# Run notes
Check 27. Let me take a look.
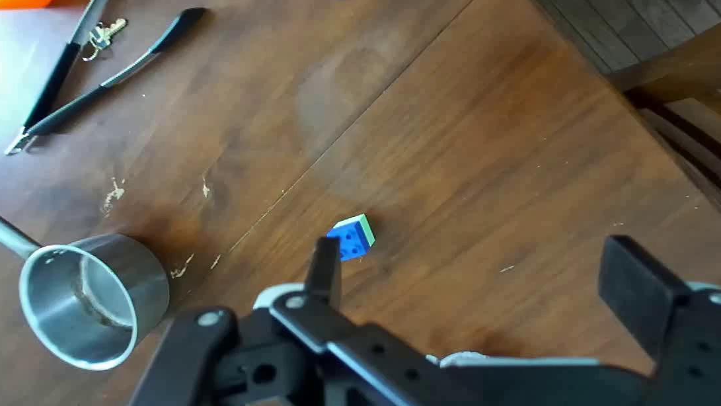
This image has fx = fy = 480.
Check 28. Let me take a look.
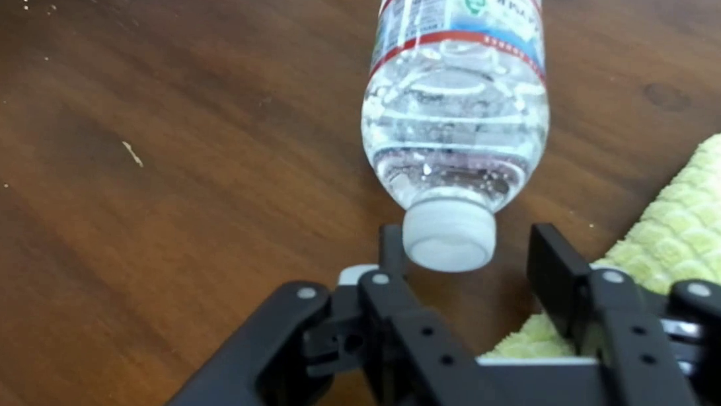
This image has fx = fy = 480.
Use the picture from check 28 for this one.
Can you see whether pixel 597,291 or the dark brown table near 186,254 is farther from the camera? the dark brown table near 186,254
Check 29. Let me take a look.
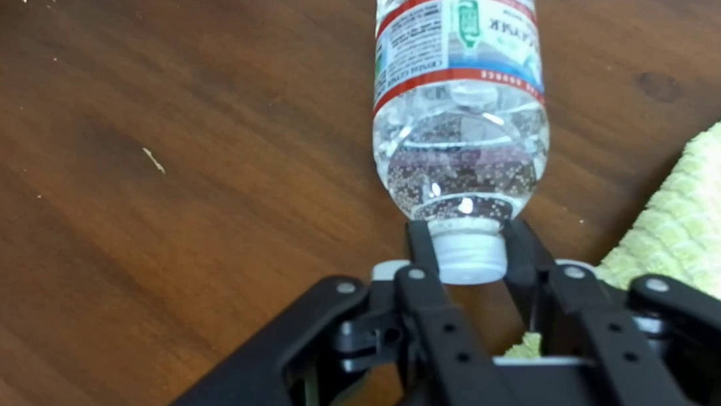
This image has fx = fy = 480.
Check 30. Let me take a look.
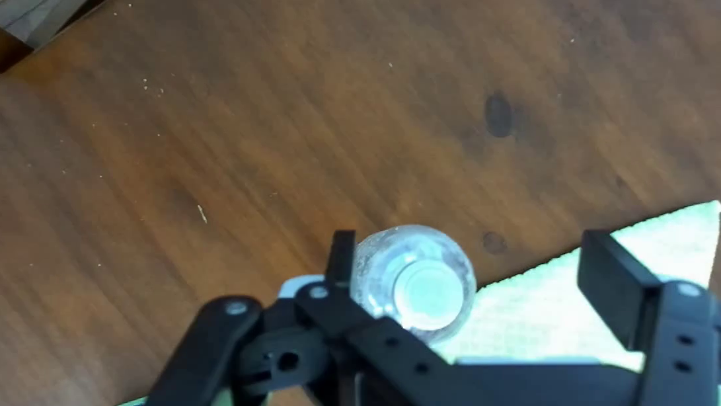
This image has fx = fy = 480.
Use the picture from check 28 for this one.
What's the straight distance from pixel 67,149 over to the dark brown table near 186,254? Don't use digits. three inches
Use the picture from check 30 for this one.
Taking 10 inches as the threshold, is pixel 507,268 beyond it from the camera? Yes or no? yes
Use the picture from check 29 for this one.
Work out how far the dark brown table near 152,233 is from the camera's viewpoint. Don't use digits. eight inches
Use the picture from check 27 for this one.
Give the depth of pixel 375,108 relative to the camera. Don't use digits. nineteen inches
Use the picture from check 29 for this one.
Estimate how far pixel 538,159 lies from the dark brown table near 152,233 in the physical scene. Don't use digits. six inches
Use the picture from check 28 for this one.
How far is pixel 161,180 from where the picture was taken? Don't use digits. eight inches
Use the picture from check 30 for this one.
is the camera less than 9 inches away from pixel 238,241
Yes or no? no
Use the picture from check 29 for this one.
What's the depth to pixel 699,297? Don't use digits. four inches
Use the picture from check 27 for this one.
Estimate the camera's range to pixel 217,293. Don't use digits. twenty-four inches
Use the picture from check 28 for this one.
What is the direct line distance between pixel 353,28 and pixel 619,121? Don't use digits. five inches
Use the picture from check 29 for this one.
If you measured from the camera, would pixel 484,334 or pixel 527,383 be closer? pixel 527,383
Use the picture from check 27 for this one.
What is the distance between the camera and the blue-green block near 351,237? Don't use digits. nineteen inches
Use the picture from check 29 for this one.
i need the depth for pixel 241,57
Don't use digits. nine inches
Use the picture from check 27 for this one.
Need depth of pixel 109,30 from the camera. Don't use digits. twenty-two inches
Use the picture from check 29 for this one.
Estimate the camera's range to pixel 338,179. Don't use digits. eight inches
